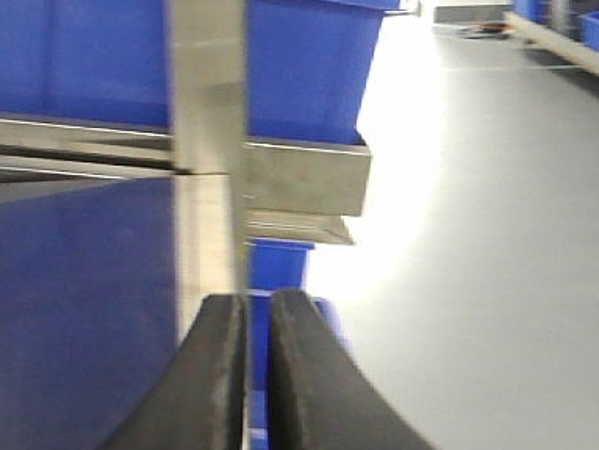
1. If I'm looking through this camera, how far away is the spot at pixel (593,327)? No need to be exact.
186 centimeters from the camera.
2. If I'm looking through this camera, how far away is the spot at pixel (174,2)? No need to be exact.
61 centimeters from the camera.
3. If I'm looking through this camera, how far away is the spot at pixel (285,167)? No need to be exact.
74 centimeters from the camera.
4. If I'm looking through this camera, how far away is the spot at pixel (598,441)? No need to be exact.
151 centimeters from the camera.
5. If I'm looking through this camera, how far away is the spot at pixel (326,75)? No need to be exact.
75 centimeters from the camera.
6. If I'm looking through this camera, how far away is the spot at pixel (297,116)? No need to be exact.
76 centimeters from the camera.
